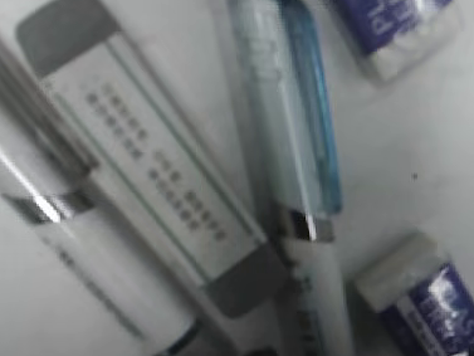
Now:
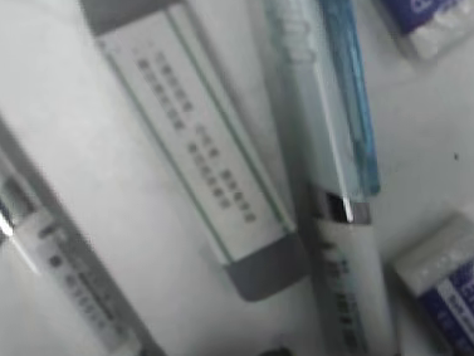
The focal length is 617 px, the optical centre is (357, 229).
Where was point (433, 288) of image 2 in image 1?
[392, 305]
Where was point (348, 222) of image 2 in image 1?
[312, 239]
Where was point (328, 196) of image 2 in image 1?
[292, 215]
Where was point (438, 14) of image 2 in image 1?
[397, 36]
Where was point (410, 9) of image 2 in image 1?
[372, 30]
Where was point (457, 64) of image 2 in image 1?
[414, 87]
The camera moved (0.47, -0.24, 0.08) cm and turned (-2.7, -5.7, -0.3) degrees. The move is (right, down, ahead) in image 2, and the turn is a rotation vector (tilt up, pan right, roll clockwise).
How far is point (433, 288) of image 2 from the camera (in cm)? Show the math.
In image 1: (392, 305)
Lens distortion: small
Corrected for the turn = (392, 305) rotated by (2.7, 5.7, 0.3) degrees = (454, 277)
Disparity in x = 454 − 433 = 21 px
Pixels from centre = 454 − 357 = 97 px
Depth = (focal length × move right − pixels from centre × move ahead) / disparity = (617 × 0.47 − 97 × 0.08) / 21 = (289.99 − 7.76) / 21 = 282.23 / 21 = 13.4 cm
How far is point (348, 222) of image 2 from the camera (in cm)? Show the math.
In image 1: (312, 239)
Lens distortion: small
Corrected for the turn = (312, 239) rotated by (2.7, 5.7, 0.3) degrees = (373, 210)
Disparity in x = 373 − 348 = 25 px
Pixels from centre = 373 − 357 = 16 px
Depth = (focal length × move right − pixels from centre × move ahead) / disparity = (617 × 0.47 − 16 × 0.08) / 25 = (289.99 − 1.28) / 25 = 288.71 / 25 = 11.5 cm
